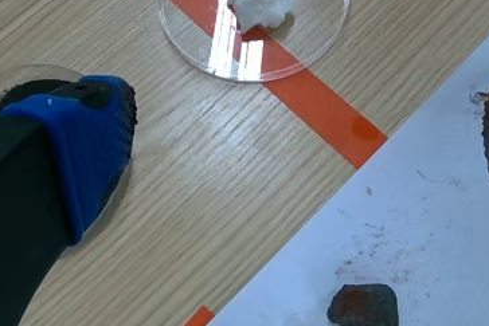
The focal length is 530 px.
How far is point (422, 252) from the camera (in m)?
0.208
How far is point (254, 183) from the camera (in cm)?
22.2
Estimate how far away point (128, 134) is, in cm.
12.2
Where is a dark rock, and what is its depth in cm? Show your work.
Location: (366, 321)
Edge pixels: (332, 324), (398, 321)
Apparent size = sqrt((398 - 332)**2 + (324 - 321)**2) = 66 px
Physical size ~ 2.3 cm
Distance from the camera = focal length * physical size / apparent size = 530 * 2.3 / 66 = 18.5 cm
